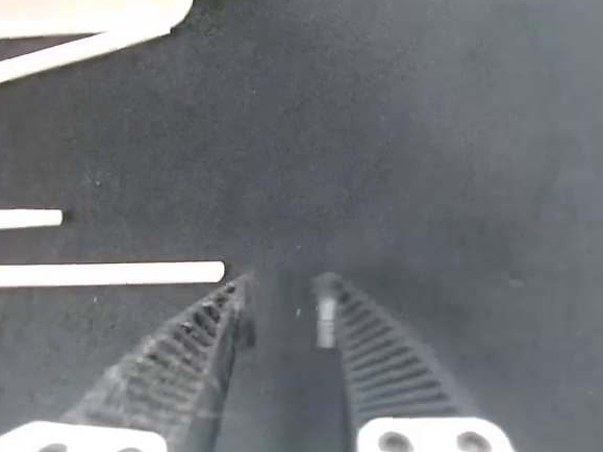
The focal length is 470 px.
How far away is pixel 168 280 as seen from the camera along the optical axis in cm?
15.4

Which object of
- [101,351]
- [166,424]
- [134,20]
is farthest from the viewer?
[134,20]

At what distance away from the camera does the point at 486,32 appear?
0.20 metres

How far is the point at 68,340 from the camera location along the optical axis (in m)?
0.14

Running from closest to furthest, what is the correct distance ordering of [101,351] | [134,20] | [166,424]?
[166,424] → [101,351] → [134,20]

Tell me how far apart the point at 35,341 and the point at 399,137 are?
0.14 metres

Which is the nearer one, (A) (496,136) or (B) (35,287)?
(B) (35,287)

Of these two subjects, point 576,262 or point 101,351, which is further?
point 576,262

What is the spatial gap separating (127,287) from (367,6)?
14.7cm

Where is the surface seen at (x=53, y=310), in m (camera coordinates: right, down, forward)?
(-0.076, 0.026, 0.145)

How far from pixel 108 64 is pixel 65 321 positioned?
0.09 meters

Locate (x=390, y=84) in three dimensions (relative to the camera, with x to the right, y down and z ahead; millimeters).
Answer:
(36, -57, 190)

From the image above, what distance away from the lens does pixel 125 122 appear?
16.4cm

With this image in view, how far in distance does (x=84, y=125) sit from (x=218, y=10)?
6.9cm

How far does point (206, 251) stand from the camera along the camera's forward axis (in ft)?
0.52

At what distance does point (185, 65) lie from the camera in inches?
6.88

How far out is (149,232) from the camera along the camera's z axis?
15.6 centimetres

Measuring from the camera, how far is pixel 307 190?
0.565 ft

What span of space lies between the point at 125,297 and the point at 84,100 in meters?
0.07

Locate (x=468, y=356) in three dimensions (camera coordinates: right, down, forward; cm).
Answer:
(5.8, 4.6, 17.0)

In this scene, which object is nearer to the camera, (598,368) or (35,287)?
(35,287)

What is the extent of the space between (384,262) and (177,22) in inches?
4.72

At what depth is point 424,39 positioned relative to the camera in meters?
0.20
